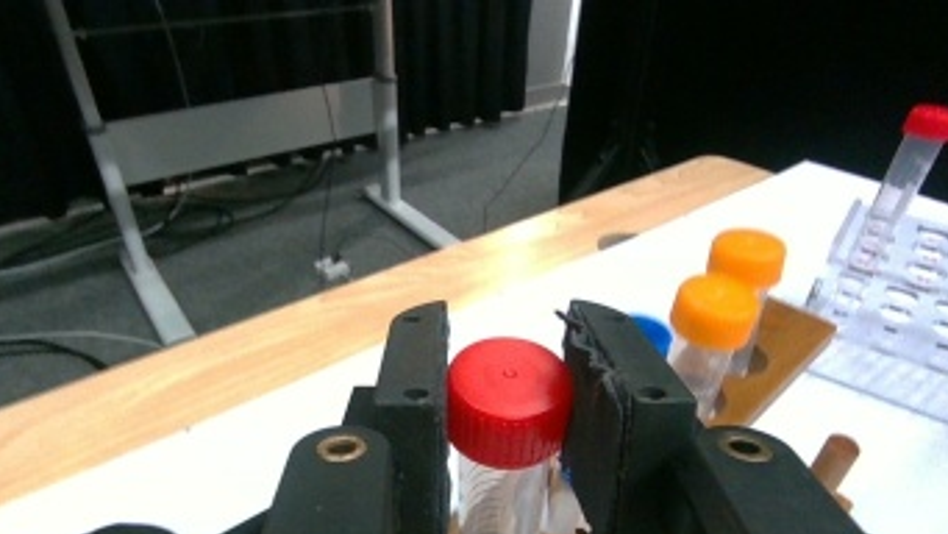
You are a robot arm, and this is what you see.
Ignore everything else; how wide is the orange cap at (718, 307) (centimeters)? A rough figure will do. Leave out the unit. 2
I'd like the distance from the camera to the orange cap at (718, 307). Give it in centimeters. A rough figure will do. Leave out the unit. 15
